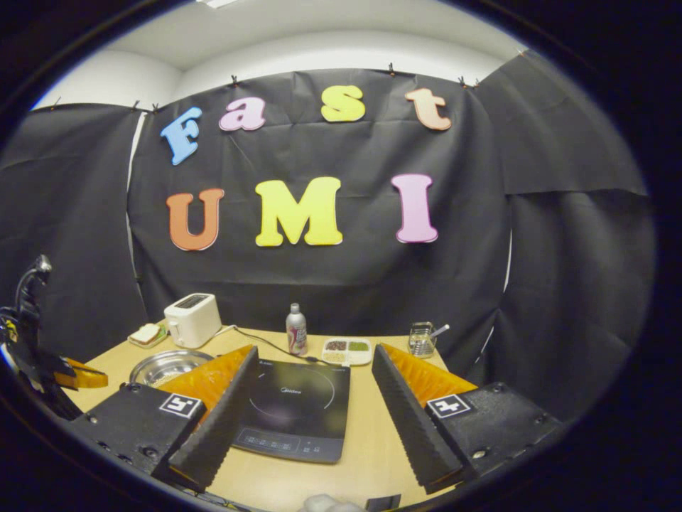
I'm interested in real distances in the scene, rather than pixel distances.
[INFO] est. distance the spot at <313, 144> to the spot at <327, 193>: 10.2 in.
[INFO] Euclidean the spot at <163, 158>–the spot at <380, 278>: 49.8 in.
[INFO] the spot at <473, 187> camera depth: 32.3 in.
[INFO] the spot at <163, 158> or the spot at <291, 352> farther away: The spot at <163, 158>.
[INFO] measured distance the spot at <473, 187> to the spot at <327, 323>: 35.2 in.
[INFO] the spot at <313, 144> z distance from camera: 33.7 in.
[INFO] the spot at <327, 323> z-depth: 35.5 in.
